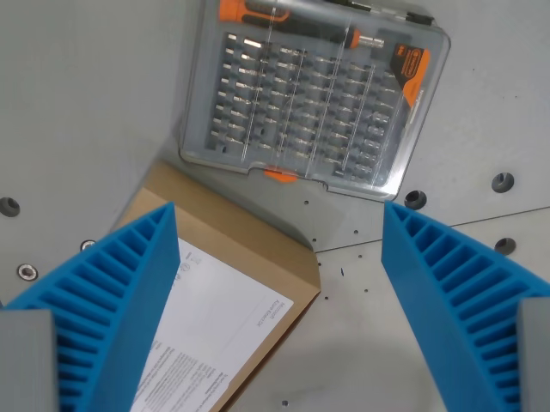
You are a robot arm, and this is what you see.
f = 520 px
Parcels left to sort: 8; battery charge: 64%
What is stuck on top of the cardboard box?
Label
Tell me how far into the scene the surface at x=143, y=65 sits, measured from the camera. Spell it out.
thirty-eight centimetres
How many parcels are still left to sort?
There are 8 parcels left to sort.
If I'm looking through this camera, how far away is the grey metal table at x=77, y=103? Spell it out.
thirty-nine centimetres
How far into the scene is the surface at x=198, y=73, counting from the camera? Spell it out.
thirty-seven centimetres
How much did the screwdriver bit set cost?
Can't tell from the photo
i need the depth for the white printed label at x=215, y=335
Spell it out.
forty-one centimetres
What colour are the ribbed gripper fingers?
Blue
